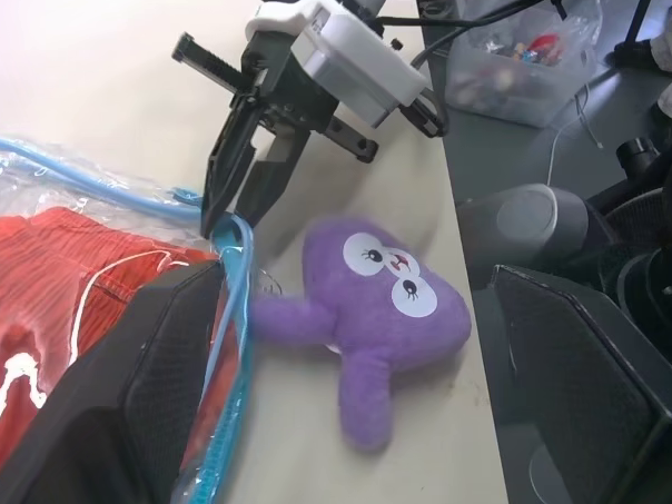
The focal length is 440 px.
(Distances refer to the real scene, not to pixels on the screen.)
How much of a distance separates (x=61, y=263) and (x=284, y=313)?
0.106 metres

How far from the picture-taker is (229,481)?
0.634ft

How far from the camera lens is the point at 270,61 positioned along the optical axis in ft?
0.658

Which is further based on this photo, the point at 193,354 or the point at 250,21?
the point at 250,21

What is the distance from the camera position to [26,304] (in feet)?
0.609

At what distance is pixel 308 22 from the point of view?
0.571 feet

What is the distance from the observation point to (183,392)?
75mm

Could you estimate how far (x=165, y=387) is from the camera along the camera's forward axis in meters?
0.067

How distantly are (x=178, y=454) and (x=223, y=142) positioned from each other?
16.9 centimetres

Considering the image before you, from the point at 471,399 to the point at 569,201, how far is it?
27.5 cm

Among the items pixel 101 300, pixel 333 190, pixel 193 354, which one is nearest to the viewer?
pixel 193 354

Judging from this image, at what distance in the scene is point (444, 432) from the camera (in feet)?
0.694

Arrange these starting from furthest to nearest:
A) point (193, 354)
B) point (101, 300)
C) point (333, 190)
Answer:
1. point (333, 190)
2. point (101, 300)
3. point (193, 354)

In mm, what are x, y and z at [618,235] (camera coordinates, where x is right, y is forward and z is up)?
(266, 409, 16)

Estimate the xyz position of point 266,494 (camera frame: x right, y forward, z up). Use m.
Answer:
(-0.031, 0.192, -0.108)

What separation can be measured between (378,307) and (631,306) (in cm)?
23.2

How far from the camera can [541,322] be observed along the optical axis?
3.23 inches

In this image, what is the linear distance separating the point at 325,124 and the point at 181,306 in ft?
0.534

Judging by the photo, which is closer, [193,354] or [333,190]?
[193,354]

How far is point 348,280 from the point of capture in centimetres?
21.4

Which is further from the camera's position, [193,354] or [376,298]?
[376,298]

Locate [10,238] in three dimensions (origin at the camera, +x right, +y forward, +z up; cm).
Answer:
(-15.4, 20.0, 0.6)

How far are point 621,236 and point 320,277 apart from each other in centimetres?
33.6
